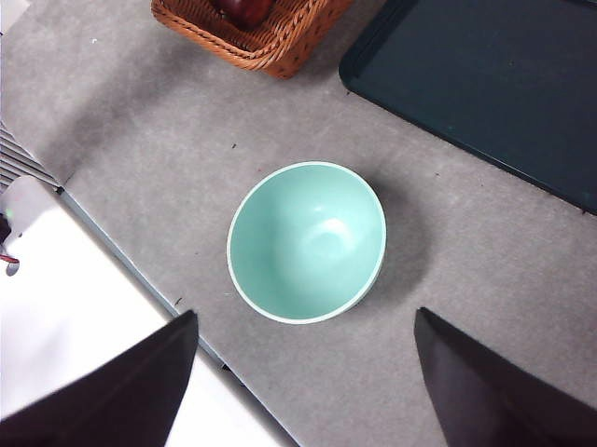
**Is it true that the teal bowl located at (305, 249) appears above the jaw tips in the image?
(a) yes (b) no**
a

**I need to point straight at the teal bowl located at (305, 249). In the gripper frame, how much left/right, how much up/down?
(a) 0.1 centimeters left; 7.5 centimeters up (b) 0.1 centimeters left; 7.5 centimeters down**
b

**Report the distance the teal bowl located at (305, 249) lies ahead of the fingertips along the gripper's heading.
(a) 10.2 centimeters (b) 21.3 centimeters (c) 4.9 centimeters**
b

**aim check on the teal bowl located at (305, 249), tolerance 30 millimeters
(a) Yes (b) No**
b

